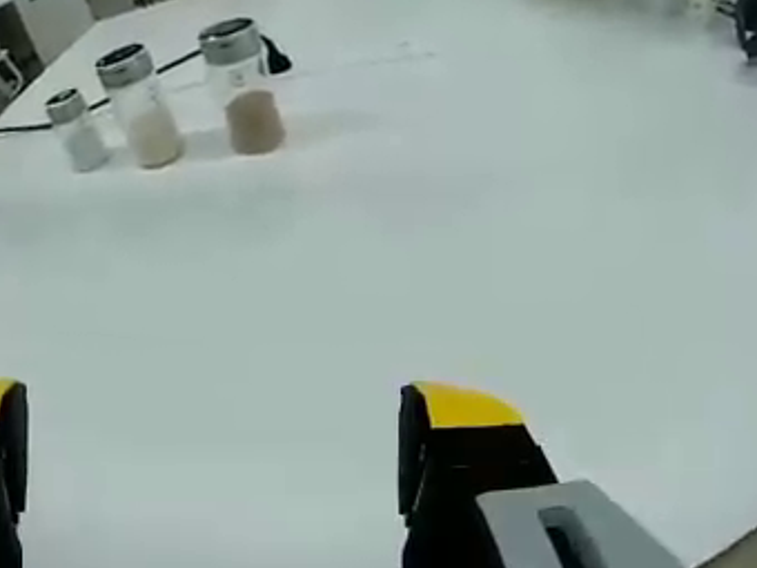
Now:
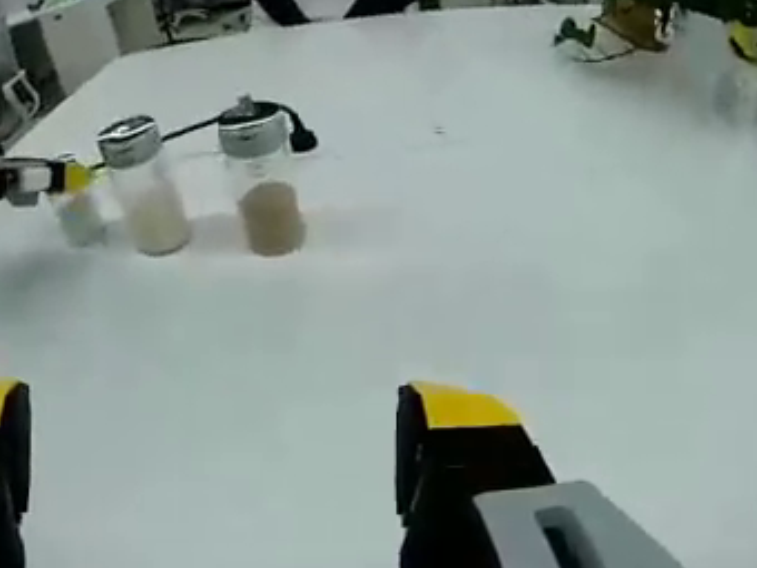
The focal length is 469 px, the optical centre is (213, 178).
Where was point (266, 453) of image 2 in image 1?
[270, 307]
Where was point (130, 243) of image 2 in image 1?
[130, 161]
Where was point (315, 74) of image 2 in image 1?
[287, 11]
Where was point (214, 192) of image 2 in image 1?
[203, 115]
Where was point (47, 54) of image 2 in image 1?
[26, 35]
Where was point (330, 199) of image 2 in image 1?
[309, 109]
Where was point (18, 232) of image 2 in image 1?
[29, 165]
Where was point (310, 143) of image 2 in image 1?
[285, 65]
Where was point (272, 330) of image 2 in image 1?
[265, 211]
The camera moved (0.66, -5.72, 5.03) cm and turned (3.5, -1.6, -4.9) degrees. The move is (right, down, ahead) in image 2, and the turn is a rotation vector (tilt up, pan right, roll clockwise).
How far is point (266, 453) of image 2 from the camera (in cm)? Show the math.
Same point in image 1: (270, 307)
Lens distortion: too large to triangulate
Depth by eye ≈ 24.5 cm
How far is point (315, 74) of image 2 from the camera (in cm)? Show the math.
Same point in image 1: (287, 11)
Lens distortion: too large to triangulate
Depth by eye ≈ 74.1 cm
